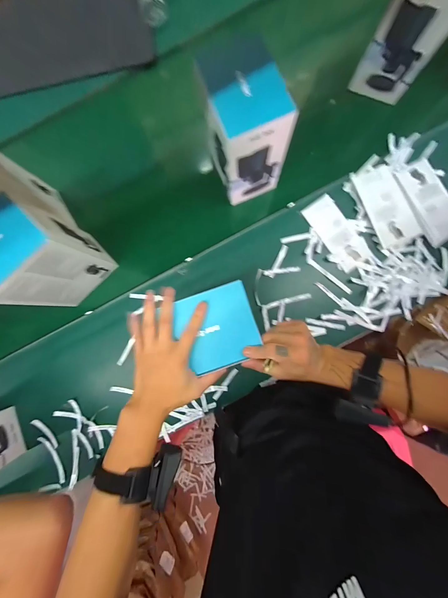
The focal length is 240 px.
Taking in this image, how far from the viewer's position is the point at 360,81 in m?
0.558

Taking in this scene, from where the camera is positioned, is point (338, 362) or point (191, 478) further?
point (191, 478)

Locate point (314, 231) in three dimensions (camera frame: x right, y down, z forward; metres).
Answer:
(0.216, -0.161, 0.583)

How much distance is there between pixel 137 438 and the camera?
11.82 inches

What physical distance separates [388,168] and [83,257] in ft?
2.294

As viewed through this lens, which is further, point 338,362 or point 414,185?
point 414,185

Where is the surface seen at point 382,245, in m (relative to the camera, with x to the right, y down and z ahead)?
(0.373, -0.124, 0.574)

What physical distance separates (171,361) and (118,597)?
0.236 metres

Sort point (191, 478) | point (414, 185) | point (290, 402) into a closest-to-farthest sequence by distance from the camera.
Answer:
point (290, 402)
point (414, 185)
point (191, 478)

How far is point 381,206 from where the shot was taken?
21.68 inches

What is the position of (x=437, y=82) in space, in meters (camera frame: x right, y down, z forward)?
(0.508, -0.515, 0.582)

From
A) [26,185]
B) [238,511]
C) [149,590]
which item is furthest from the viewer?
[149,590]

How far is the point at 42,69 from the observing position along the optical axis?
760mm

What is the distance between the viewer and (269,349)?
0.329m

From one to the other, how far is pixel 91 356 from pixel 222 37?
905mm

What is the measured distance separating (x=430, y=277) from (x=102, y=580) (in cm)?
75.4

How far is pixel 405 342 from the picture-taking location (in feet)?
2.974

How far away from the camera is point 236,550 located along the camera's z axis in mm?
289

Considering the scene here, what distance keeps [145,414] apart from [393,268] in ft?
1.934

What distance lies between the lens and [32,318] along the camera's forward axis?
72.7cm

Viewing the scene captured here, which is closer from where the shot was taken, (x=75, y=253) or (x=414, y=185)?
(x=75, y=253)

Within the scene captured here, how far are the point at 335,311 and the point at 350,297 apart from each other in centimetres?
4.9

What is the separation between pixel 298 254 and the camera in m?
0.591
